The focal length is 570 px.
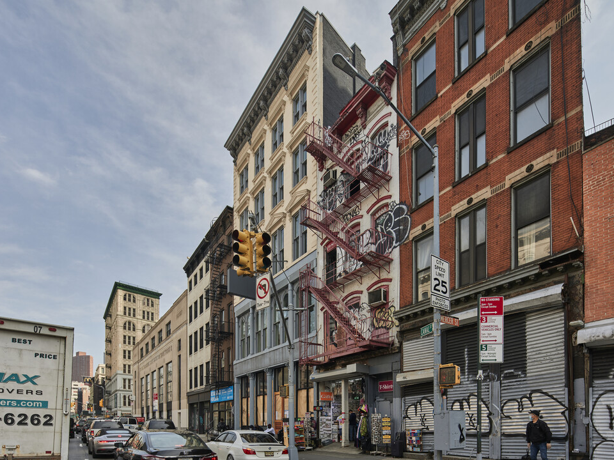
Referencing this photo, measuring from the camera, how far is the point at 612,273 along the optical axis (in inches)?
539

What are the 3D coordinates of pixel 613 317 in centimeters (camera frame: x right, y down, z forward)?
(722, 206, 1340)

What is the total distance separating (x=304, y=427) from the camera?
88.5 feet

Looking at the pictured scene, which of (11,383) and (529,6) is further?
(529,6)

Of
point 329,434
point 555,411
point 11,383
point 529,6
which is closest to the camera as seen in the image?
point 11,383

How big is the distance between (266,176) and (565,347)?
28.8 m

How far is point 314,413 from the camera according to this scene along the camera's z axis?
28313 millimetres

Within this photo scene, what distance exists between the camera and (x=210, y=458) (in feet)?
45.2

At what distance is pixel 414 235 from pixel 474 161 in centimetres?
413

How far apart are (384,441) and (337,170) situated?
527 inches

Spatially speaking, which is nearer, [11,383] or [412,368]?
[11,383]

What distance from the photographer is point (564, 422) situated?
1437 cm

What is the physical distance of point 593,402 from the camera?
13.6m

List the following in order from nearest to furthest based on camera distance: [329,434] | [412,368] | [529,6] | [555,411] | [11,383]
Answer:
[11,383]
[555,411]
[529,6]
[412,368]
[329,434]

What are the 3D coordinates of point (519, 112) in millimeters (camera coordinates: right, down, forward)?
(6596, -3661, 17656)

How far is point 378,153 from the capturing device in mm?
25609

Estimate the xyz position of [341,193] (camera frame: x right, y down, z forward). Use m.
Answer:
(1.71, -1.84, 28.48)

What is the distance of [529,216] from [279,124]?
25219mm

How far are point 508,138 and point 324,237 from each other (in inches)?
526

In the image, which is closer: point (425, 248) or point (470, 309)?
point (470, 309)

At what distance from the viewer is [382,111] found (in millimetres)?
25953

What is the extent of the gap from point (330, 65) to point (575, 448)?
2569 centimetres

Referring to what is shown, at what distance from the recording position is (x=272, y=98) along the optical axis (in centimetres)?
4044
